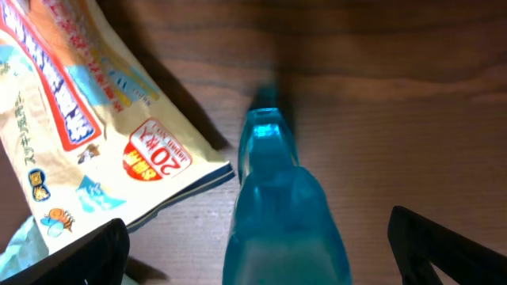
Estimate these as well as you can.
The blue bottle closer than 0.07 metres to the fingertips? Answer yes or no.
yes
In this image, how far are the gripper's fingertips from the packet?
0.09 metres
